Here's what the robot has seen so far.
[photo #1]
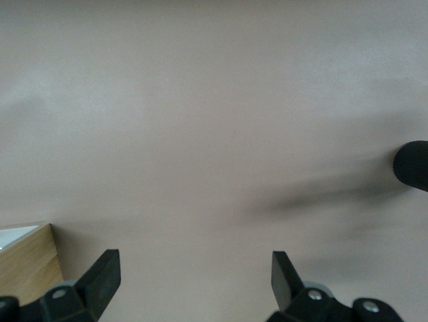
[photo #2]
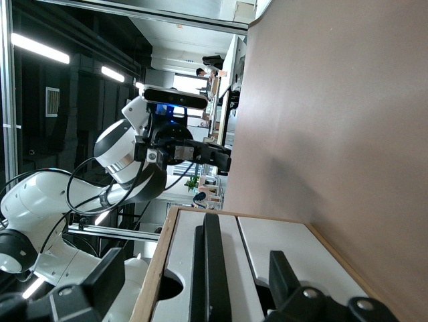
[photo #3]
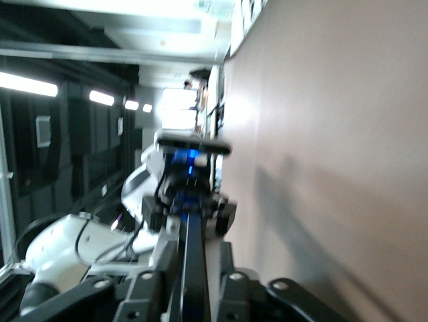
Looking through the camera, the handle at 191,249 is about 16.7 cm away.
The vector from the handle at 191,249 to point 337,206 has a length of 17.2 cm.
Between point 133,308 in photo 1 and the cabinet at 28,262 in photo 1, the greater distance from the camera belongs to point 133,308 in photo 1.
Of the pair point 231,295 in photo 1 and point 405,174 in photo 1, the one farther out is point 231,295 in photo 1.
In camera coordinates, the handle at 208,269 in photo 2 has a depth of 17.1 cm.
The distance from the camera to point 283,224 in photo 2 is 35.8 cm.
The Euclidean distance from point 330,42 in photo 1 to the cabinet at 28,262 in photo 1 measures 73.0 cm.
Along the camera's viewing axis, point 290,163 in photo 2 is 49.7 cm out.
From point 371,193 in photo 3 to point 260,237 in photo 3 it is 37.8 cm.
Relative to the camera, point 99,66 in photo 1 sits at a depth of 51.4 cm.
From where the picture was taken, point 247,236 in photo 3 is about 68.8 cm away.
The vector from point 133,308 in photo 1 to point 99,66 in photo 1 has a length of 54.3 cm.
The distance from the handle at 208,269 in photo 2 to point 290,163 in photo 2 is 36.4 cm.
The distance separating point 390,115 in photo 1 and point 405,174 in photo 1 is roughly 12.4 cm.
